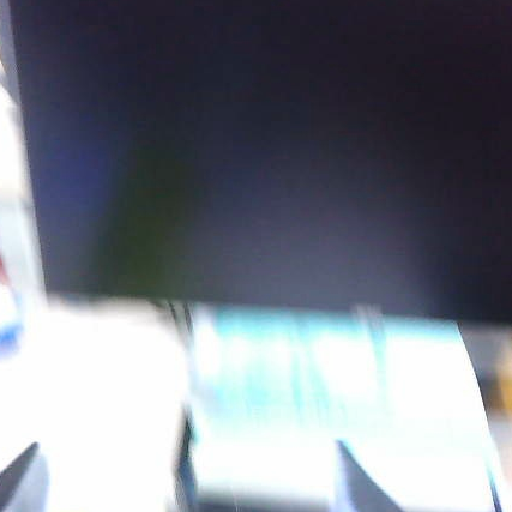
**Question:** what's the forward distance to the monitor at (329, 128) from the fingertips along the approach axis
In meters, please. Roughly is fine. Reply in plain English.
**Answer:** Around 0.25 m forward.

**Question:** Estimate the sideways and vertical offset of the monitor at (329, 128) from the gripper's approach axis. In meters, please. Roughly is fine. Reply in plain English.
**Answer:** You'd move 0.06 m to the right and 0.04 m down.

